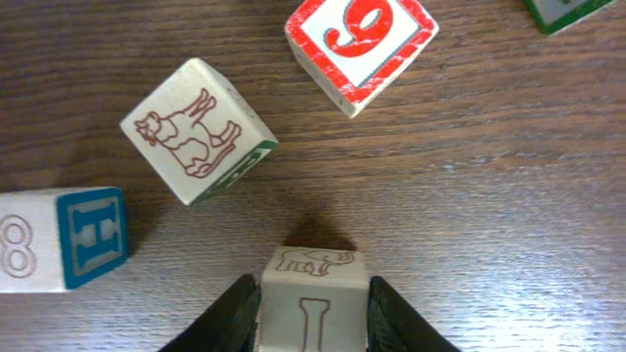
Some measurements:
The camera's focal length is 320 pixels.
Up or down in the image to point at the cow block located at x=198, y=129?
Options: up | down
-> up
How far forward is the cow block located at x=198, y=129, measured from the fingertips along where the gripper points?
Options: 13 mm | 25 mm | 48 mm
-> 13 mm
Measure how far the held block located at x=313, y=294 is from the gripper's fingertips.
-> 8 mm.
Should the hand be moved left or right to match up with the cow block located at x=198, y=129?
Options: right | left
-> left
